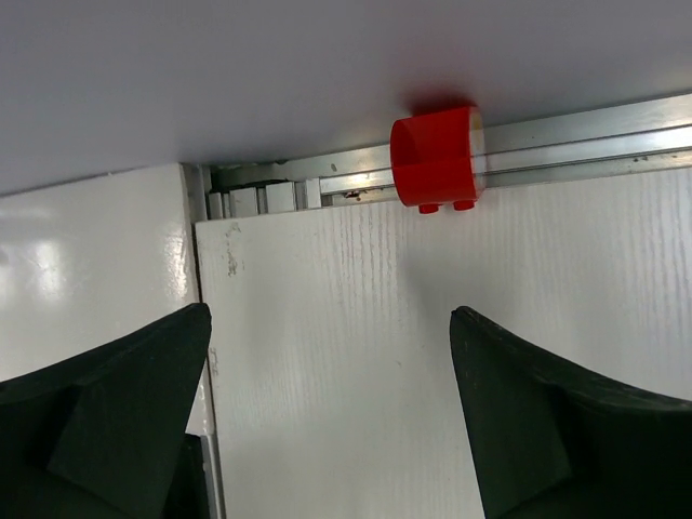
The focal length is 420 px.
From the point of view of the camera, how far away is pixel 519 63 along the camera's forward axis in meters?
0.154

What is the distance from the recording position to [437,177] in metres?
0.177

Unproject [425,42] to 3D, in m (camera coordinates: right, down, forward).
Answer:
(0.027, -0.072, 0.135)

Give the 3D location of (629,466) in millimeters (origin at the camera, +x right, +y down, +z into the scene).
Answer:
(38, 27, 56)

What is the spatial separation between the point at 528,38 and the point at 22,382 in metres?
0.165

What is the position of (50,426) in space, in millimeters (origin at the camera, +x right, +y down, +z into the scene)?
(-49, 27, 70)

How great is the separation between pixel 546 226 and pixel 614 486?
0.516 feet

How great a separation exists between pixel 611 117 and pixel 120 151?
0.267 m

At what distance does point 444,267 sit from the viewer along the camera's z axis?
0.219 m

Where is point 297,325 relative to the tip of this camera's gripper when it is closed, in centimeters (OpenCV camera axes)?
(-2.1, 1.9, 10.6)

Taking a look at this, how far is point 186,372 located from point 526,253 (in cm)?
16.0

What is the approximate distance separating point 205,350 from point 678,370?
198 millimetres

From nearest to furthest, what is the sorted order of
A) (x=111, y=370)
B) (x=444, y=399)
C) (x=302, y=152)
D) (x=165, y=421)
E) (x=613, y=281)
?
(x=111, y=370)
(x=165, y=421)
(x=613, y=281)
(x=444, y=399)
(x=302, y=152)

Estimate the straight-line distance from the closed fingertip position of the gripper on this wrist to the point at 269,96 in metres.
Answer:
0.095

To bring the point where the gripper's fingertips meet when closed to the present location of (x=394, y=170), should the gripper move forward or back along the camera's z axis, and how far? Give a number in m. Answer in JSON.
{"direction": "forward", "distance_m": 0.030}

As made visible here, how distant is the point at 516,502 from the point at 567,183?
0.151 m

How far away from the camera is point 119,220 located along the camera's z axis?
30.5 cm

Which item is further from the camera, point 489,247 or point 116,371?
point 489,247

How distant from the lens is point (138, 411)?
0.327 feet

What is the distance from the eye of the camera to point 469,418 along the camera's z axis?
12.5 centimetres

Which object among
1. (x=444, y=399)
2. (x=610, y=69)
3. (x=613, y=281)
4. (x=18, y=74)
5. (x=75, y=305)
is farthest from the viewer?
(x=75, y=305)

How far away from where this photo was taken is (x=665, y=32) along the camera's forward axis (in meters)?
0.136

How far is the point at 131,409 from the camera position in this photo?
0.096 meters

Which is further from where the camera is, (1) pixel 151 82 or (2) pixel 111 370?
(1) pixel 151 82

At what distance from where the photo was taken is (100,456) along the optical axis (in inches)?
3.31

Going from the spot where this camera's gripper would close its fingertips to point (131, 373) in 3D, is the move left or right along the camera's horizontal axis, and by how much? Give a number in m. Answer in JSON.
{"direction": "left", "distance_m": 0.043}

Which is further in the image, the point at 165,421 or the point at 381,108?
the point at 381,108
